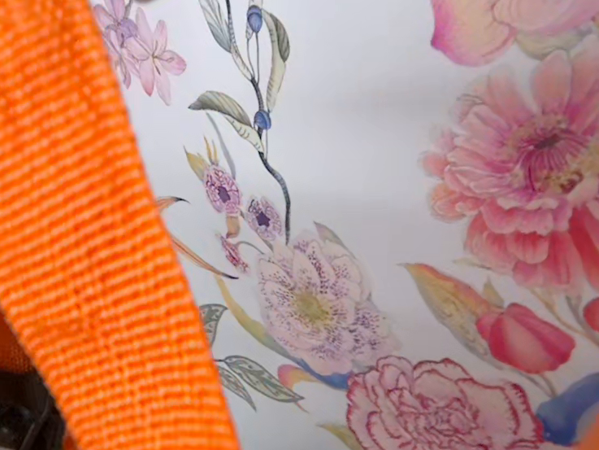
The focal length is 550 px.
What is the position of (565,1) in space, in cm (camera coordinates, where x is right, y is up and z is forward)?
(9.5, 7.7, 23.2)

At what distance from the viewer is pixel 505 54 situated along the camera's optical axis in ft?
0.825

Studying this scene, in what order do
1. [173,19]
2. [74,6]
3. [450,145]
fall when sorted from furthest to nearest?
[173,19]
[450,145]
[74,6]

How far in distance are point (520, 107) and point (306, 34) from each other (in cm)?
11.1

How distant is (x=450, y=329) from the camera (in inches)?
12.94

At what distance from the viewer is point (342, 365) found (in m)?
0.402

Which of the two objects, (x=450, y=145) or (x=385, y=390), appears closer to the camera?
(x=450, y=145)

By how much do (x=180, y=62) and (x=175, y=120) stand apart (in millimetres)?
43

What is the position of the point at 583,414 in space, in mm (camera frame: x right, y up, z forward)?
(135, -88, 301)

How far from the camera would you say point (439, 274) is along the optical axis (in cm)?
31.7

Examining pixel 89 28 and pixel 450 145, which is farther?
pixel 450 145

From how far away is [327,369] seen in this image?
1.356 feet

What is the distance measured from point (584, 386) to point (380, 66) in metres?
0.175

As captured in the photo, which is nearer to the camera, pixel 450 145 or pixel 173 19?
pixel 450 145

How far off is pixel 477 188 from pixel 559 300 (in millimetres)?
61

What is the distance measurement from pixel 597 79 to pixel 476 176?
6.1 centimetres

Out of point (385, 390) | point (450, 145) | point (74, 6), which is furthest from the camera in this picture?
point (385, 390)

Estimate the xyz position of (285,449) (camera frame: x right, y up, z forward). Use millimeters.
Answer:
(-16, -192, 499)

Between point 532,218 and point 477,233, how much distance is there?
0.027 m

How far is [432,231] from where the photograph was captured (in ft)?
1.010

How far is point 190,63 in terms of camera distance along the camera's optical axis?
14.30 inches

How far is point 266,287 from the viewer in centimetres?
41.6

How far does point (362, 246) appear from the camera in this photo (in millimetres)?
341
